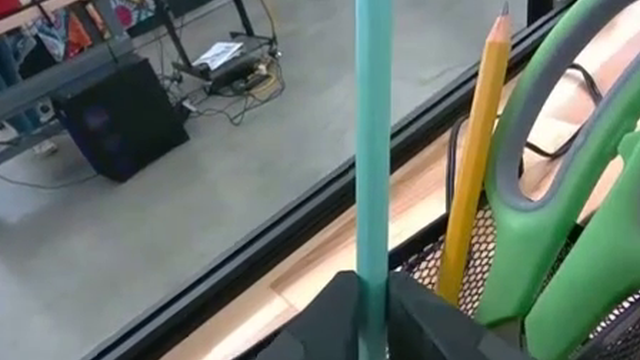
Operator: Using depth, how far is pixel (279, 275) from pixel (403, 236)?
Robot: That's roughly 7.9 centimeters.
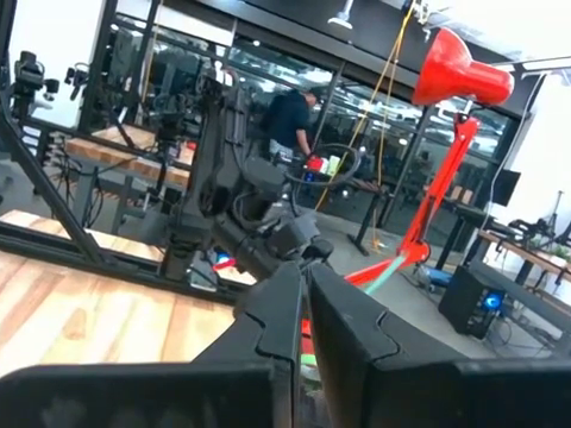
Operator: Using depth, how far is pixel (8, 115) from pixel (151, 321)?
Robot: That's roughly 40.5 centimeters.
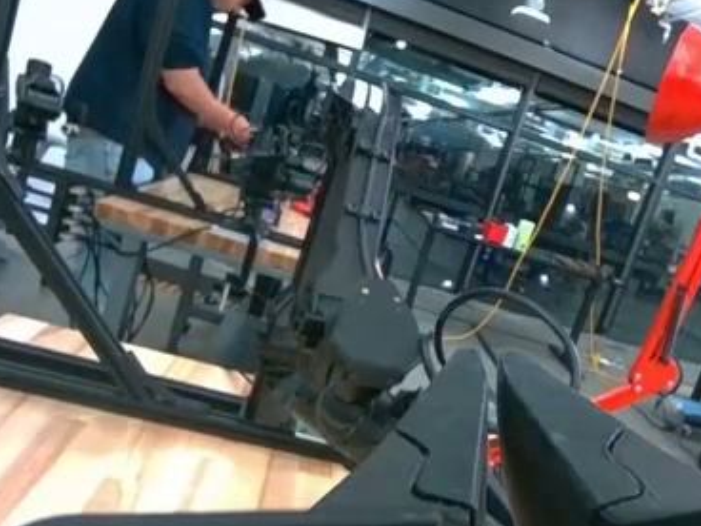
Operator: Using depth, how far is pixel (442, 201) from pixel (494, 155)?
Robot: That's roughly 51.8 centimeters.
